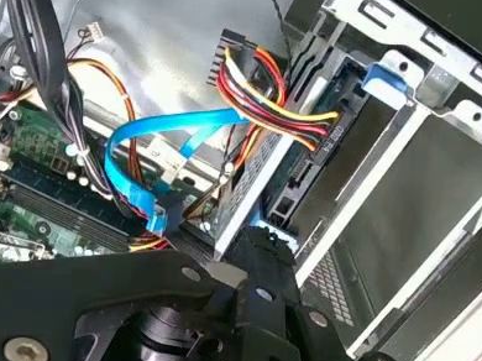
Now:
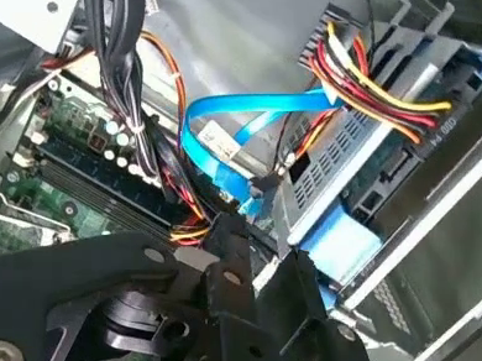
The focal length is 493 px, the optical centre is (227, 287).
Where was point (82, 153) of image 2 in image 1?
[46, 176]
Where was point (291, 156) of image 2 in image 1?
[228, 166]
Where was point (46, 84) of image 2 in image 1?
[6, 115]
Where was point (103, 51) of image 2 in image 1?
[40, 85]
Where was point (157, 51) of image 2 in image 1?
[105, 75]
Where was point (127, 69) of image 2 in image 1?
[66, 98]
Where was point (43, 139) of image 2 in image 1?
[8, 166]
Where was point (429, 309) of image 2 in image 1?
[372, 299]
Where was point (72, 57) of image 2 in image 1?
[24, 89]
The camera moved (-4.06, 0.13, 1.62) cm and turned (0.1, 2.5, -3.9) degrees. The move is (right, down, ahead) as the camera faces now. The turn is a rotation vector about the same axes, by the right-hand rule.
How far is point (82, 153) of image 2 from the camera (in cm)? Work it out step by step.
Same point in image 1: (46, 176)
Lens distortion: small
With the camera's turn undone = (46, 176) rotated by (-0.1, -2.5, 3.9) degrees = (29, 162)
Disparity in x = 29 − 82 = -53 px
Pixels from centre = 29 − 227 = -198 px
Depth = (focal length × move right − pixels from centre × move ahead) / disparity = (493 × (-4.06) − (-198) × 1.62) / (-53) = (-2001.58 − (-320.76)) / (-53) = -1680.82 / (-53) = 31.7 cm
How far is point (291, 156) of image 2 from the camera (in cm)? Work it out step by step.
Same point in image 1: (228, 166)
Lens distortion: small
With the camera's turn undone = (228, 166) rotated by (-0.1, -2.5, 3.9) degrees = (215, 166)
Disparity in x = 215 − 291 = -76 px
Pixels from centre = 215 − 227 = -12 px
Depth = (focal length × move right − pixels from centre × move ahead) / disparity = (493 × (-4.06) − (-12) × 1.62) / (-76) = (-2001.58 − (-19.44)) / (-76) = -1982.14 / (-76) = 26.1 cm
